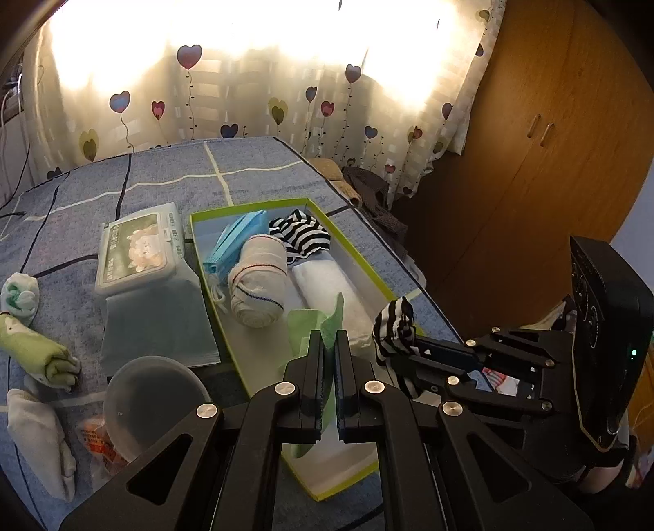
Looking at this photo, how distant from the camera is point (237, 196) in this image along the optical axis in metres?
0.331

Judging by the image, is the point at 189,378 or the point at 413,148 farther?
the point at 413,148

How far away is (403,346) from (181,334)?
0.482 feet

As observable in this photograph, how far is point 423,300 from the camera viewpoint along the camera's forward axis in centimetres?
27.6

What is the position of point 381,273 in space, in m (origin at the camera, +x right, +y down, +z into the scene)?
(0.067, -0.001, 0.295)

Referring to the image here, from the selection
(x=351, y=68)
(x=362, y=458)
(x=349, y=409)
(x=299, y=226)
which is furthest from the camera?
(x=351, y=68)

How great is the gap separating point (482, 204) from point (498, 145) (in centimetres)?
23.2

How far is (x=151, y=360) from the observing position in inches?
4.46

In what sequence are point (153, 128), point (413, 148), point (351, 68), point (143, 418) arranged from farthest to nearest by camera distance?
point (413, 148), point (351, 68), point (153, 128), point (143, 418)

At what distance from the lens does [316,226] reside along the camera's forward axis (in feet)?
0.889

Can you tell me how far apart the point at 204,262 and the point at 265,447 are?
19.1 centimetres

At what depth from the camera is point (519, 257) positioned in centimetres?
69.2

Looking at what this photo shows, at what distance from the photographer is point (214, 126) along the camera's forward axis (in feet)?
1.597

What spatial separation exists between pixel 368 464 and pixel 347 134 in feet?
2.807

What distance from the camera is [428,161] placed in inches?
30.72

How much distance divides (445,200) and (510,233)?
0.946 ft

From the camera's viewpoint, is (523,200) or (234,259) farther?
(523,200)

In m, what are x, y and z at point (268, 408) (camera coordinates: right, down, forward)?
(-0.017, 0.041, 0.068)

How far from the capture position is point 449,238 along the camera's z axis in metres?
0.910

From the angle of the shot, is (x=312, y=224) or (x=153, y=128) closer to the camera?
(x=312, y=224)

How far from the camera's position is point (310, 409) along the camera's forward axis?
7.3cm

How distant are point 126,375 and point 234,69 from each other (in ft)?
1.948

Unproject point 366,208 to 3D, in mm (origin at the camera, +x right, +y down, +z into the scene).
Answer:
(131, -211, 774)
